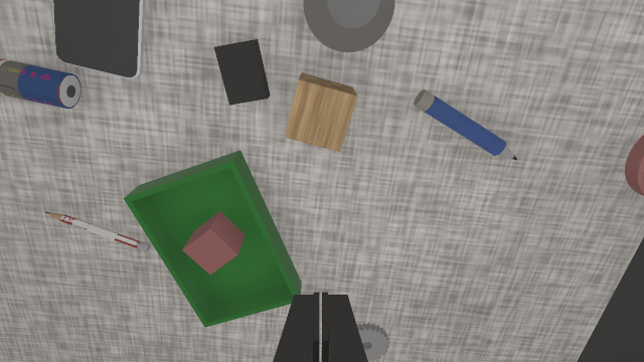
Question: In three-dimensional space, how far apart are the battery at (38, 84) and the spot at pixel (495, 331), in cm?
Answer: 58.0 cm

Question: How much farther from the camera is the battery at (38, 84) than the bottle at (348, 18), in cm?
Answer: 11.0 cm

Question: Which of the pencil at (101, 231) and the block at (320, 112) is at the greater distance from the camera?
Answer: The pencil

Question: Depth of the spot at pixel (420, 122) from the viewer, in cm?
Answer: 36.1 cm

Question: How far is the tray at (194, 208) from where the picture was taken, in cm?
Answer: 39.7 cm

